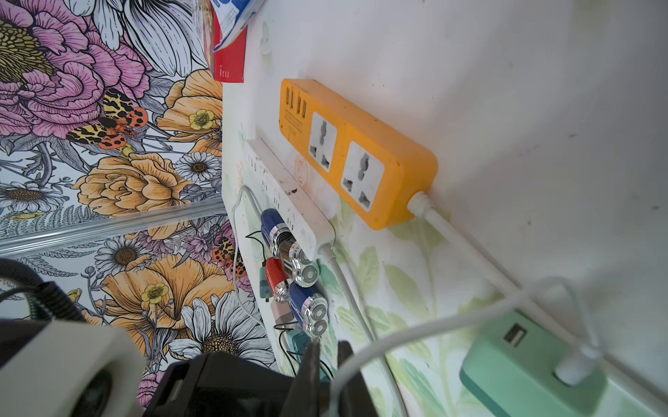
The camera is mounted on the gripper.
Q: What's the distance between the spot at (219, 235) and the white power strip at (289, 194)? Write numbers in words.
A: twenty-five inches
Q: I want to know how far the orange power strip at (361, 155) is from the camera. Write numbers in words.
A: six inches
Q: How far away does the white plug at (578, 365) sit from the point where this was shot? Write numbers in words.
A: four inches
Q: How far into the scene is the spot at (310, 352), counting from the camera? Write numbers in words.
A: three inches
Q: How far is the white plug at (578, 365) away from the orange power strip at (361, 155)? Write numbers in words.
A: five inches
Q: Is the white power strip at (289, 194) nearer to the camera than the green adapter at (524, 365), or the other way round?
A: the green adapter
Q: The spot at (241, 39) or the spot at (540, 173), farther from camera?
A: the spot at (241, 39)
